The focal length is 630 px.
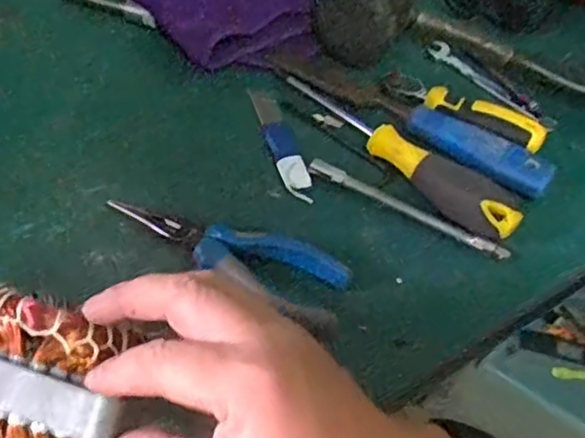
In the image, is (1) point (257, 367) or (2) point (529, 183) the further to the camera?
(2) point (529, 183)

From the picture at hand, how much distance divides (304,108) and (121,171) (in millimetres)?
147

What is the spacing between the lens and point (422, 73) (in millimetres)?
540

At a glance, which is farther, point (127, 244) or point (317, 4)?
point (317, 4)

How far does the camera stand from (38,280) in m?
0.36

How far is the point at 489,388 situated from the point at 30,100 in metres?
1.11

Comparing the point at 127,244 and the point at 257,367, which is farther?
the point at 127,244

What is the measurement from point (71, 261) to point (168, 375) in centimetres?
18.6

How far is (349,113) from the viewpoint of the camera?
471 mm

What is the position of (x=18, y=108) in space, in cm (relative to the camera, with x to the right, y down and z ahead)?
(-20.4, -8.3, 45.4)

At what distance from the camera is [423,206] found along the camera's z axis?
435 millimetres

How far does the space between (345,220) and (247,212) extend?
2.59 inches

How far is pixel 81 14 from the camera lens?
0.51 m

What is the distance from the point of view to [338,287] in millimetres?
384

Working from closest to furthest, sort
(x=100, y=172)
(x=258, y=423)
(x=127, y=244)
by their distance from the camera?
(x=258, y=423)
(x=127, y=244)
(x=100, y=172)

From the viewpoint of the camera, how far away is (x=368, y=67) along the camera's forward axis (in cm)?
49.1

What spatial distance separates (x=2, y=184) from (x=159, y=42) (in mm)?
175

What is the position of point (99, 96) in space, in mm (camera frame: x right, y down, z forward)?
(-146, -93, 468)

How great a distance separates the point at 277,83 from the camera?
48.9cm

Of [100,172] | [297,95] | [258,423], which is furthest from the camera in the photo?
[297,95]

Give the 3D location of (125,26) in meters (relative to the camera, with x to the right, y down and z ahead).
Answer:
(-0.136, -0.156, 0.505)

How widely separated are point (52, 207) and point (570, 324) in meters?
1.25

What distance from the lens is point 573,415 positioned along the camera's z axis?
4.160ft
